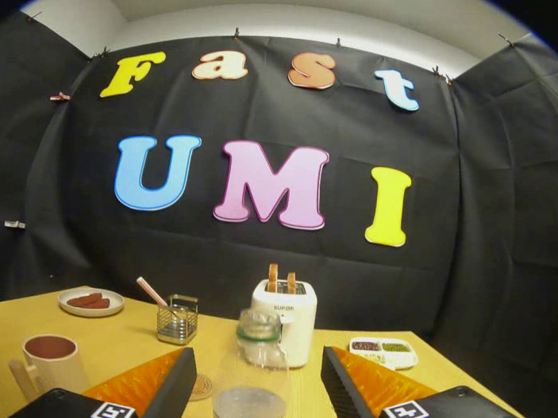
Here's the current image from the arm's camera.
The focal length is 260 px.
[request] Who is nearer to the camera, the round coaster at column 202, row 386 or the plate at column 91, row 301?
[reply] The round coaster.
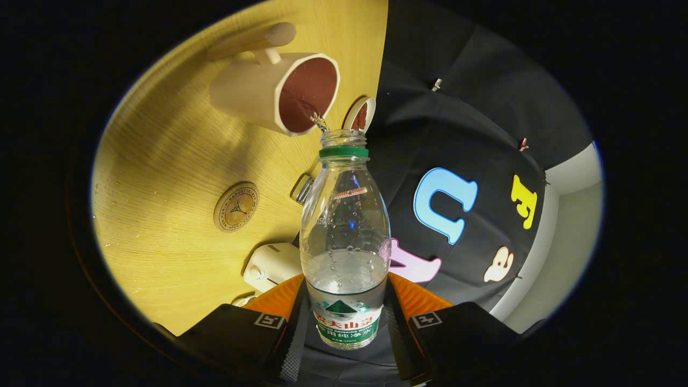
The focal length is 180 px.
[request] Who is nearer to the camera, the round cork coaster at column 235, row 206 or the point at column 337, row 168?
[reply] The point at column 337, row 168.
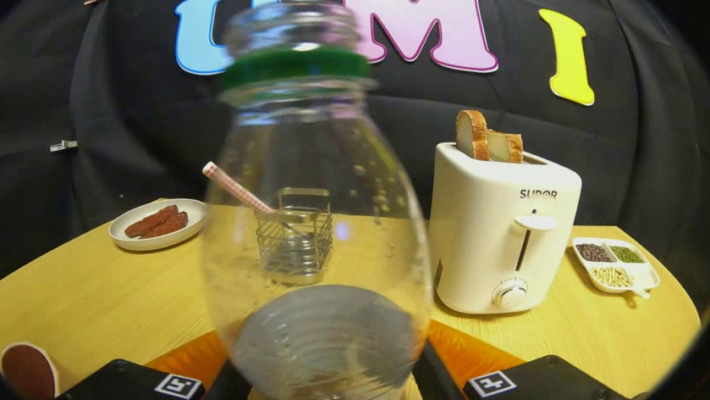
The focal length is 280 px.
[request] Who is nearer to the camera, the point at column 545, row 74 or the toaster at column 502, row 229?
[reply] The toaster at column 502, row 229.
